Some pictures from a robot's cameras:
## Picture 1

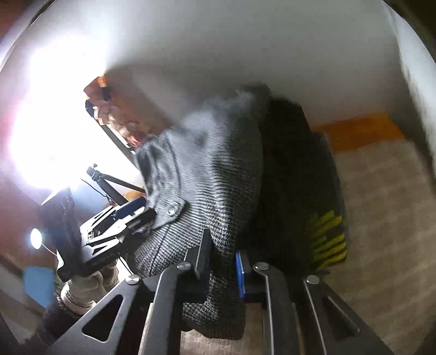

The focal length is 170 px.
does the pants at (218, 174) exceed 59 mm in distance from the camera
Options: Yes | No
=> Yes
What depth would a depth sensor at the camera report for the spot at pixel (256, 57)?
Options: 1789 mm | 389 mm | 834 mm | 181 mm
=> 181 mm
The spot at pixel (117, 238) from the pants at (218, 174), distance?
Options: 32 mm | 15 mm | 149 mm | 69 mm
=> 149 mm
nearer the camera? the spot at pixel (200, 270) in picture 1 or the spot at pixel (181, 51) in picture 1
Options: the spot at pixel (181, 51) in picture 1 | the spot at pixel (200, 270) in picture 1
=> the spot at pixel (200, 270) in picture 1
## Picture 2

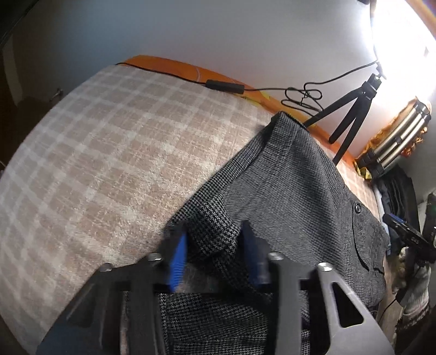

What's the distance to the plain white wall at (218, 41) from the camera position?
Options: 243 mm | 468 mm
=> 243 mm
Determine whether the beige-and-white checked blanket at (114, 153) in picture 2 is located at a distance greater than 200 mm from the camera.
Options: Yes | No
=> No
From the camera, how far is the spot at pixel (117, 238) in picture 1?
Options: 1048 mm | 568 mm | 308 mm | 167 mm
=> 167 mm
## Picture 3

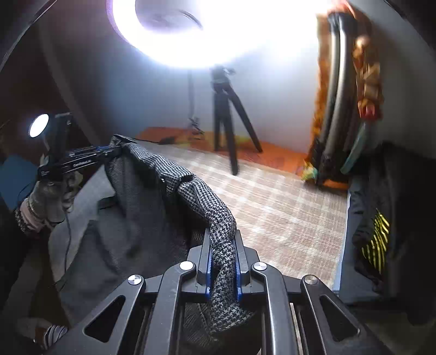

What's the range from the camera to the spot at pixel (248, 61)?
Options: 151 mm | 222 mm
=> 222 mm
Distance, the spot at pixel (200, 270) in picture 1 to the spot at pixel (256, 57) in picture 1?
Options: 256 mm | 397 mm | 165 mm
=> 256 mm
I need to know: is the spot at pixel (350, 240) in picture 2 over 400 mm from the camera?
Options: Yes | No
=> No
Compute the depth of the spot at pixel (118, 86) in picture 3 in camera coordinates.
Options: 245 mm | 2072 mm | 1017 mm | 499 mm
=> 499 mm
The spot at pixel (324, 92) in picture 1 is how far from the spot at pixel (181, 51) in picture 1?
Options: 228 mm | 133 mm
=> 228 mm
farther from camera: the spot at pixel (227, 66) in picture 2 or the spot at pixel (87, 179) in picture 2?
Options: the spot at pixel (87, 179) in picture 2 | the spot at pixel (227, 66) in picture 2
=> the spot at pixel (227, 66) in picture 2
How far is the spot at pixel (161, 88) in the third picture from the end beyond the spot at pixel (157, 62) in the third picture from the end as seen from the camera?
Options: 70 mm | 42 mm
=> 42 mm
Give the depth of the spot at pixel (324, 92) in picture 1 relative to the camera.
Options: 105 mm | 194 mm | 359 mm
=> 194 mm
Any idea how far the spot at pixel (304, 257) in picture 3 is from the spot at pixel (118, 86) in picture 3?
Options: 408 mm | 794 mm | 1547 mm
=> 794 mm
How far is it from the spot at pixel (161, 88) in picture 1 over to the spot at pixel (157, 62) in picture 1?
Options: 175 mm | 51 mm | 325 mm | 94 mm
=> 51 mm
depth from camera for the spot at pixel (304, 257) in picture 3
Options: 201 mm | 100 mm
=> 201 mm
